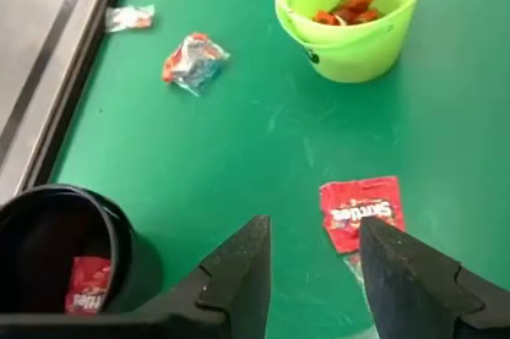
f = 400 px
the black bowl at (21, 251) distance from fingertips (cm): 38
